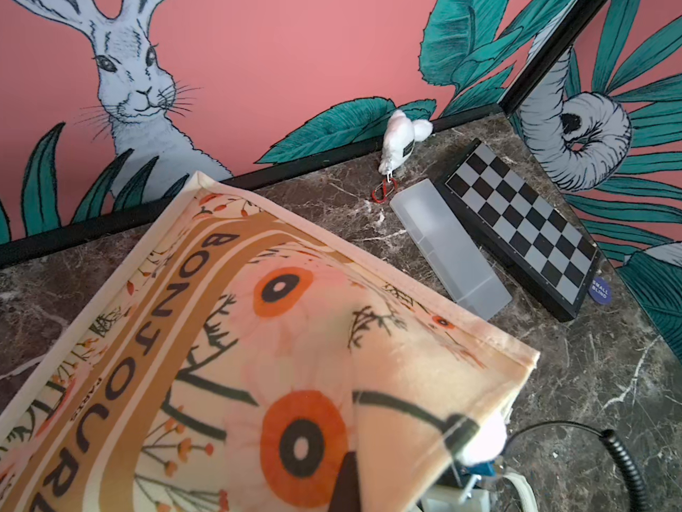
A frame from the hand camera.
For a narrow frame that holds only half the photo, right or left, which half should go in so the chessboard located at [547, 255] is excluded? left
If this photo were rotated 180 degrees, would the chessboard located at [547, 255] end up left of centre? yes
